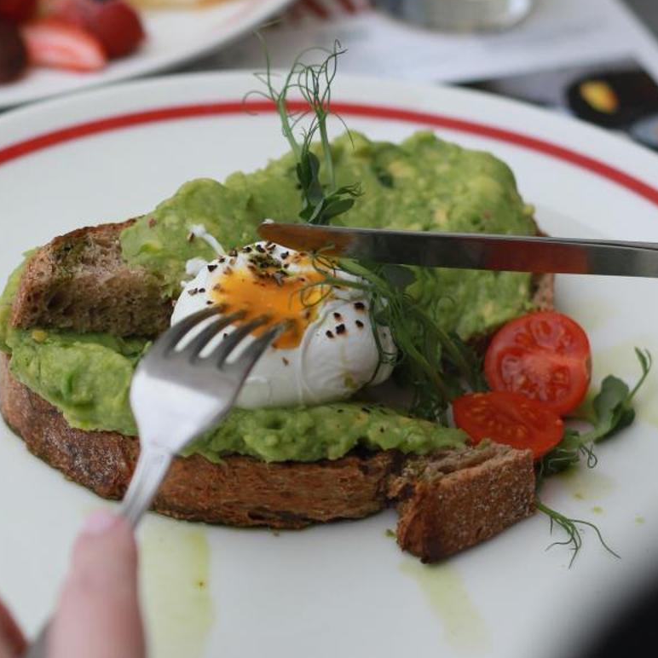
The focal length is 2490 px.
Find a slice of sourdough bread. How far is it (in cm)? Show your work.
Location: (239, 481)
Edge pixels: (14, 322), (499, 532)
Apparent size = √((499 − 14)² + (532 − 322)²) = 529 px
Physical size ≈ 12.5 cm
Depth = focal length × physical size ÷ apparent size = 2490 × 12.5 ÷ 529 = 58.8 cm
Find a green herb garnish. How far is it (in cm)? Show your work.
Location: (380, 285)
Edge pixels: (261, 39), (445, 411)
Apparent size = √((445 − 261)² + (411 − 39)²) = 415 px
Physical size ≈ 10.4 cm
Depth = focal length × physical size ÷ apparent size = 2490 × 10.4 ÷ 415 = 62.4 cm
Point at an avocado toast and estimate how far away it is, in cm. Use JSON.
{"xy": [291, 438], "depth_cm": 58.0}
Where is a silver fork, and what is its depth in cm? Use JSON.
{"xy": [182, 401], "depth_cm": 55.7}
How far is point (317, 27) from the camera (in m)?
0.806
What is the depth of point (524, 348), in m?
0.619
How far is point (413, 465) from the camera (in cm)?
58.5
